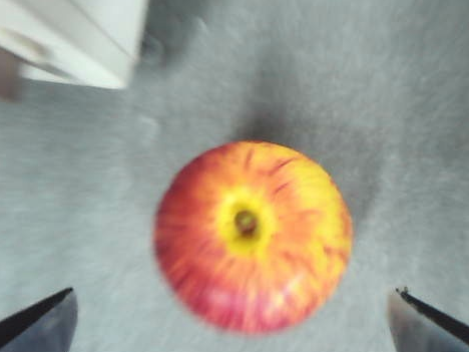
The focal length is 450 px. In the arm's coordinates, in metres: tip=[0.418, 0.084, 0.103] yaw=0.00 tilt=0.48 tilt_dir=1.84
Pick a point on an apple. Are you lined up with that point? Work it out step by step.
Apple: at (254, 232)
Spot straight below the gripper: (245, 295)
Offset right in the image: about 0.003 m
Offset up in the image: about 0.021 m
Image right, in the arm's axes = (cos(yaw), sin(yaw)) = (cos(0.00), sin(0.00)) = (1.000, 0.000)
Image up, in the arm's axes = (-sin(yaw), cos(yaw)) = (0.000, 1.000)
Move = offset right * image right + offset up * image up = 0.003 * (1.000, 0.000) + 0.021 * (0.000, 1.000) = (0.003, 0.021) m
Goal = tip + move = (0.418, 0.084) + (0.003, 0.021) = (0.421, 0.105) m
Length of the move = sqrt(0.003^2 + 0.021^2) = 0.021 m
Lined up (within 0.02 m)? 0.021 >= 0.02, so no
